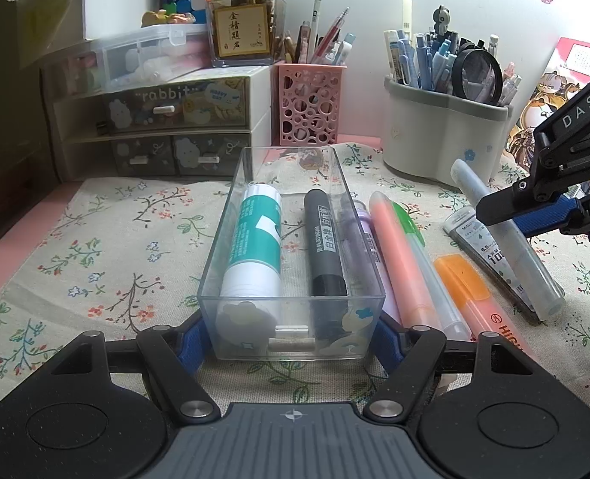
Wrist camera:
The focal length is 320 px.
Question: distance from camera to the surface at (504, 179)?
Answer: The camera is 318 mm from the surface at (504, 179).

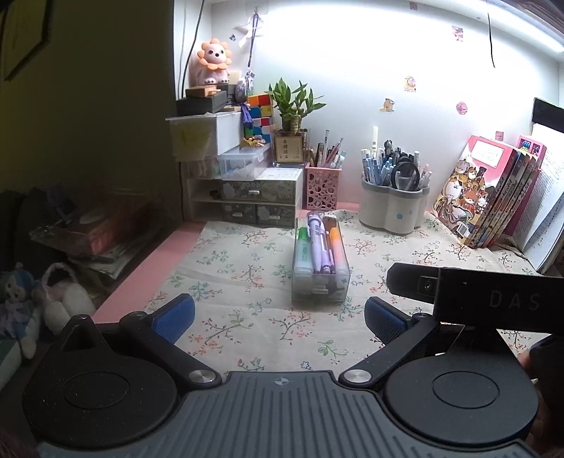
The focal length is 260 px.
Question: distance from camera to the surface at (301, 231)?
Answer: The camera is 401 mm from the surface at (301, 231).

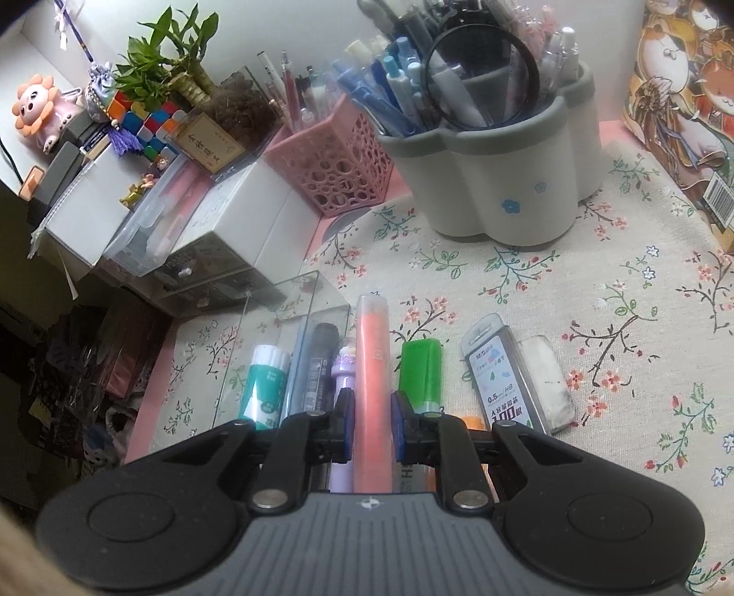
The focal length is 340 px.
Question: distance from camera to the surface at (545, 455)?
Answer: The camera is 73 mm from the surface at (545, 455).

